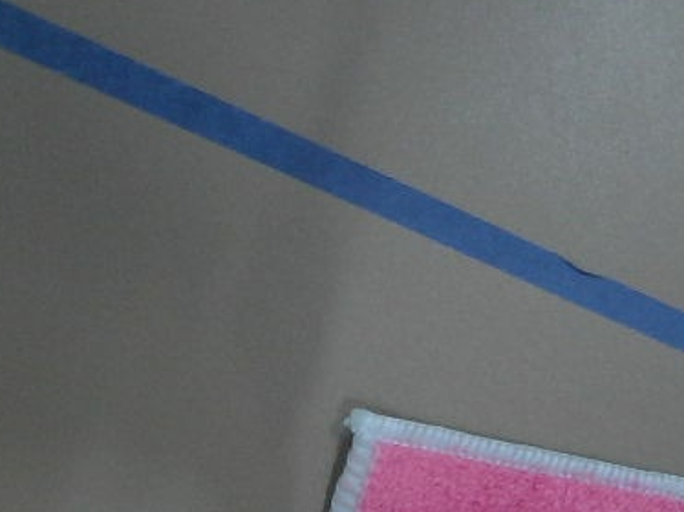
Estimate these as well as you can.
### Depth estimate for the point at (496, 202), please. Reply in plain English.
The distance between the lens and the point at (496, 202) is 22.0 cm.

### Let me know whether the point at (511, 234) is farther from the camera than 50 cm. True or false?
False

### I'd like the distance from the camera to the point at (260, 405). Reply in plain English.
The point at (260, 405) has a depth from the camera of 20.4 cm.

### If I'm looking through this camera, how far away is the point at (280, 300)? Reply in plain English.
From the look of it, the point at (280, 300) is 20.7 cm from the camera.

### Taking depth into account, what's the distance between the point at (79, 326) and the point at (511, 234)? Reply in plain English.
The direct distance between the point at (79, 326) and the point at (511, 234) works out to 10.9 cm.

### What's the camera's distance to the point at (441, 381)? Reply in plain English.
The depth at the point at (441, 381) is 21.4 cm.

